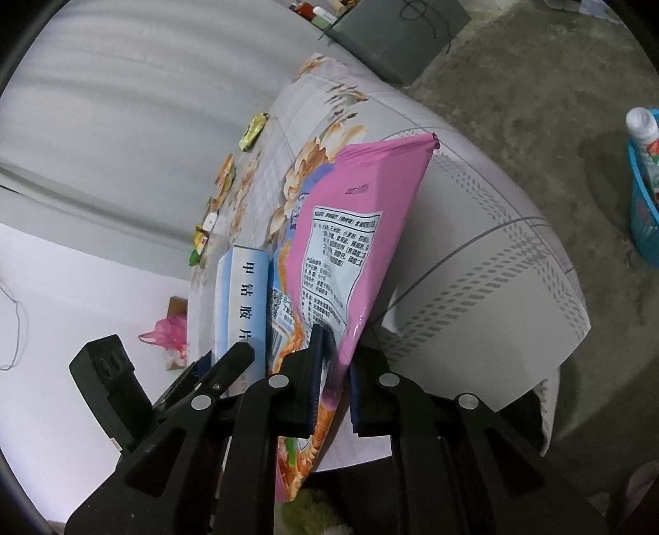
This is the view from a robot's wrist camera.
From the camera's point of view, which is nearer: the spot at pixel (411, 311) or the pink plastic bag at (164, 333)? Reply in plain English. Comparing how far the spot at pixel (411, 311) and the pink plastic bag at (164, 333) are from the camera, the nearer is the spot at pixel (411, 311).
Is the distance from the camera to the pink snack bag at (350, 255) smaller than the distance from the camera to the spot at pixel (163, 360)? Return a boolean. true
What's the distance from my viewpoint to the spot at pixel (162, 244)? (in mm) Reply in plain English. From the viewpoint of this photo, the spot at pixel (162, 244) is 1212 millimetres away.
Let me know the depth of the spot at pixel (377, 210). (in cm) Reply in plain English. The range from the camera to the spot at pixel (377, 210) is 9.9 centimetres.
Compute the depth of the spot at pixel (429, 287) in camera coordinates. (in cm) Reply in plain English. In this image, the depth of the spot at pixel (429, 287) is roughly 11.0 centimetres.
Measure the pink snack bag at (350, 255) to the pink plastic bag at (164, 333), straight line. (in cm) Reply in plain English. The direct distance between the pink snack bag at (350, 255) and the pink plastic bag at (164, 333) works out to 152.6 centimetres.
